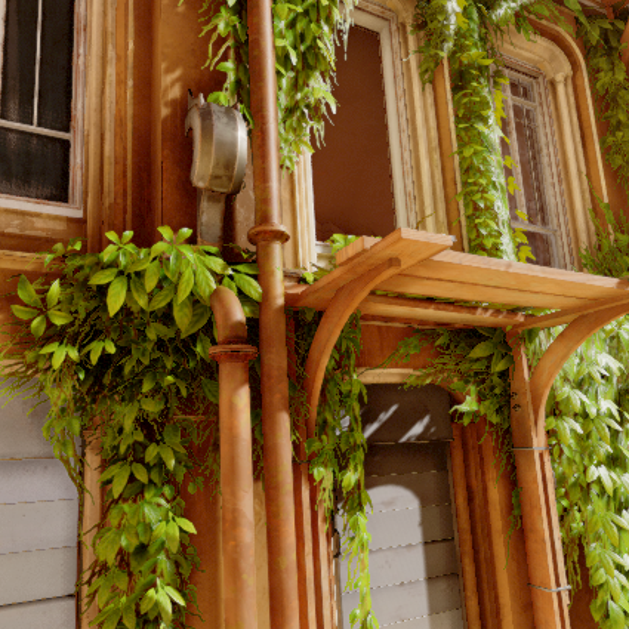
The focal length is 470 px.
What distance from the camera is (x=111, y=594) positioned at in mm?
2277

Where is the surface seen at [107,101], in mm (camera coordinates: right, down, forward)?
(-1461, -1472, 3344)

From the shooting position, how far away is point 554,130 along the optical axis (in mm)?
6246

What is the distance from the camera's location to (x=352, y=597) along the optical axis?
11.1ft

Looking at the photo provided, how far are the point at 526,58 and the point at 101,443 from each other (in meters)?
6.41

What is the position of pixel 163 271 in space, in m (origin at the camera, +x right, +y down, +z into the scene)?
(-0.88, -0.24, 2.68)

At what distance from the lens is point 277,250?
113 inches

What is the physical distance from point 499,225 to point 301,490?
314 centimetres

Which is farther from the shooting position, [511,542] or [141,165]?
[511,542]

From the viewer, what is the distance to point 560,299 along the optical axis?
351 cm

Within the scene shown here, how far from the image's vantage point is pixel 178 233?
8.81 ft

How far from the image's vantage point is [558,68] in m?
6.40

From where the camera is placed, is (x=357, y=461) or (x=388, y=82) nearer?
(x=357, y=461)

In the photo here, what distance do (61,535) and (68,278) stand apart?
59.9 inches

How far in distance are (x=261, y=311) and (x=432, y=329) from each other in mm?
1857

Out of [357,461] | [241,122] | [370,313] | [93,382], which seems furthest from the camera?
[370,313]

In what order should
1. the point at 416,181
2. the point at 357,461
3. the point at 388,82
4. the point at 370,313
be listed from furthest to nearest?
1. the point at 388,82
2. the point at 416,181
3. the point at 370,313
4. the point at 357,461

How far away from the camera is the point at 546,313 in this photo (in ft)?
14.3

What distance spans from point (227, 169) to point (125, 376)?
52.4 inches

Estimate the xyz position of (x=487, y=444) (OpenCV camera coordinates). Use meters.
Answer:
(1.45, 1.13, 4.11)

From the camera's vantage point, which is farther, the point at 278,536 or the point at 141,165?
the point at 141,165

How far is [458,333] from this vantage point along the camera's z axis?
4188mm

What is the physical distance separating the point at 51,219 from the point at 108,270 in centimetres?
86
